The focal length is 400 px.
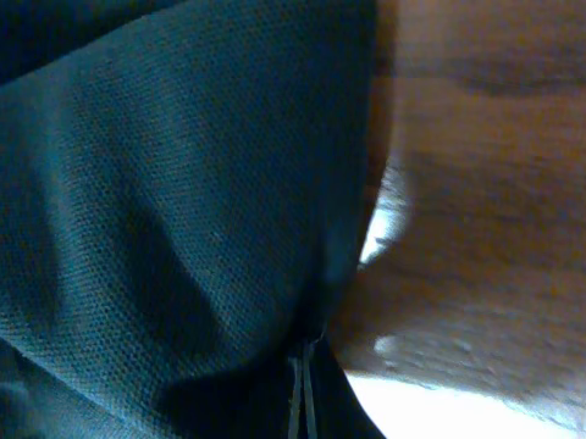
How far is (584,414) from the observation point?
70mm

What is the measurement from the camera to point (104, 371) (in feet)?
0.222

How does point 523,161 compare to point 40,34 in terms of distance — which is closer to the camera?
point 523,161

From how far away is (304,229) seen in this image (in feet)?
0.231

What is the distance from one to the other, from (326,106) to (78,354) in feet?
0.197

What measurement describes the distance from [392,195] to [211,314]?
40mm

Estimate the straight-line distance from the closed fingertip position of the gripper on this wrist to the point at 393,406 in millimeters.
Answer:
23

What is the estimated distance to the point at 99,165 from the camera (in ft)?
0.232

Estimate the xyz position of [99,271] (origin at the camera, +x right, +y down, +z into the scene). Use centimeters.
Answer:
(-3.3, 0.9, 6.8)

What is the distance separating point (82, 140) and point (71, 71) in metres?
0.016

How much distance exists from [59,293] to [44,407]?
0.123 feet

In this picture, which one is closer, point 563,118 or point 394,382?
point 563,118

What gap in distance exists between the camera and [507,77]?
0.061m

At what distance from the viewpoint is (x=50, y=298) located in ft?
0.235

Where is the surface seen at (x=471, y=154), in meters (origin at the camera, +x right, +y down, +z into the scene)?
(0.031, -0.011, 0.067)

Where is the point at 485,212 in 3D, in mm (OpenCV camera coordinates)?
(34, -1, 69)

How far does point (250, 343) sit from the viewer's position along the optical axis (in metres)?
0.072

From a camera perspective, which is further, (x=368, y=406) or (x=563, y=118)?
(x=368, y=406)

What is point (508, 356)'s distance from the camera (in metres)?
0.074

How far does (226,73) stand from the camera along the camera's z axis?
6.5 centimetres

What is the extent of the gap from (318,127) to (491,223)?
0.035 metres

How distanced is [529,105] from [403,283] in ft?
0.130

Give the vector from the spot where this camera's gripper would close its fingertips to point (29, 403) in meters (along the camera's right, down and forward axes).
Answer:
(-0.066, 0.010, 0.002)

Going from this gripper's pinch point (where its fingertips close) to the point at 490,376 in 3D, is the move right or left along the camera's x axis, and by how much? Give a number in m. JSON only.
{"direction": "right", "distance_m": 0.036}
